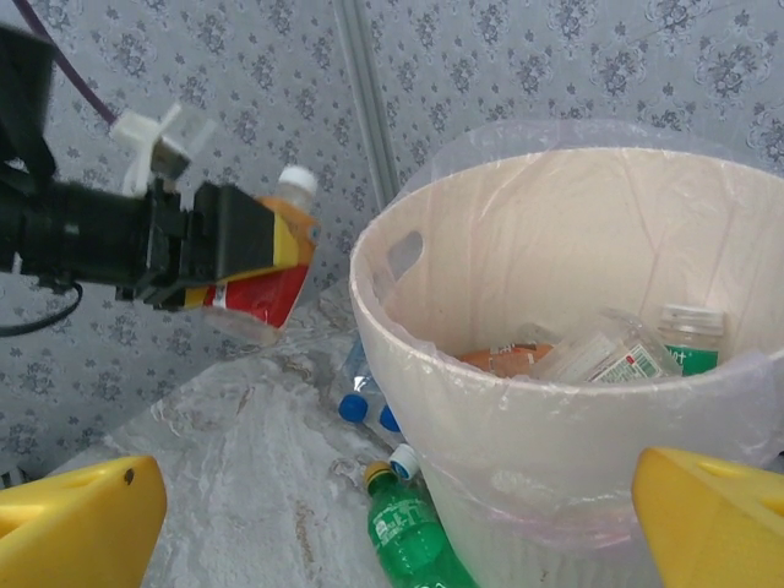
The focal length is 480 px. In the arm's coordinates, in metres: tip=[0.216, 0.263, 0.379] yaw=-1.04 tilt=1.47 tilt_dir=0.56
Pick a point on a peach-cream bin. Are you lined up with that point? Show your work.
Peach-cream bin: pixel (539, 270)
Spot straight below the gripper: below the image
Error right in the image ≈ 0.102 m
Error up in the image ≈ 0.320 m
Image right, in the arm's axes = (cos(yaw), sin(yaw)) = (cos(-1.04), sin(-1.04)) = (0.506, -0.862)
Image up, in the arm's axes = (-sin(yaw), cos(yaw)) = (0.862, 0.506)
Move = error right * image right + error up * image up = 0.102 * (0.506, -0.862) + 0.320 * (0.862, 0.506) = (0.327, 0.074) m
Target = tip + move = (0.216, 0.263) + (0.327, 0.074) = (0.543, 0.337) m
Distance to move = sqrt(0.327^2 + 0.074^2) = 0.335 m
Lined up (within 0.02 m)? 0.335 >= 0.02, so no
